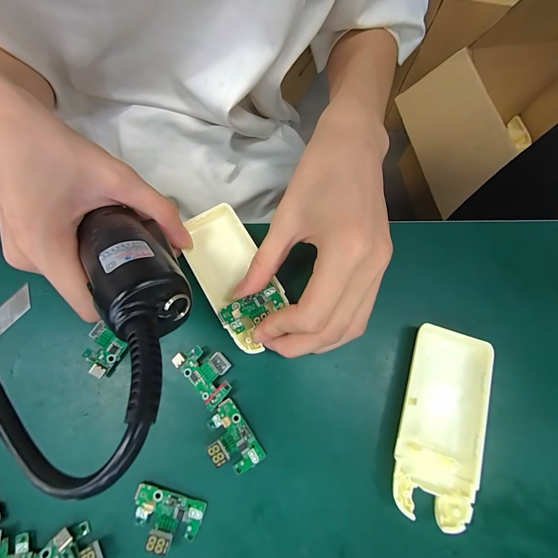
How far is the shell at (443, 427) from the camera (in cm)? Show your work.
Opposite edges: (470, 336), (442, 531)
Physical size ~ 11.8 cm
Size in pixels = sqrt((470 - 442)**2 + (531 - 336)**2) = 197 px
Focal length ~ 290 px
Depth = focal length * physical size / size in pixels = 290 * 11.8 / 197 = 17.4 cm
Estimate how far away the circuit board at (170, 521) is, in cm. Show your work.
Opposite edges: (134, 499), (202, 522)
Physical size ~ 4.0 cm
Size in pixels = sqrt((202 - 134)**2 + (522 - 499)**2) = 72 px
Depth = focal length * physical size / size in pixels = 290 * 4.0 / 72 = 16.1 cm
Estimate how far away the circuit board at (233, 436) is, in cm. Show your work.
Opposite edges: (218, 405), (255, 466)
Physical size ~ 4.2 cm
Size in pixels = sqrt((255 - 218)**2 + (466 - 405)**2) = 71 px
Depth = focal length * physical size / size in pixels = 290 * 4.2 / 71 = 17.2 cm
